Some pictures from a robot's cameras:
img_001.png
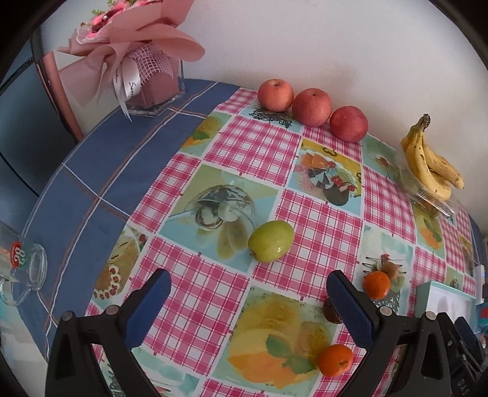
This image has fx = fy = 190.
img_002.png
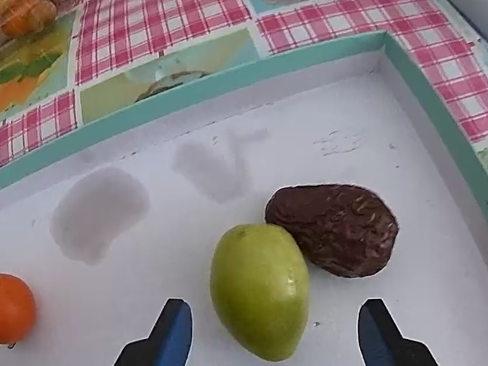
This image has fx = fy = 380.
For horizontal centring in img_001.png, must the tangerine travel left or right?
Left.
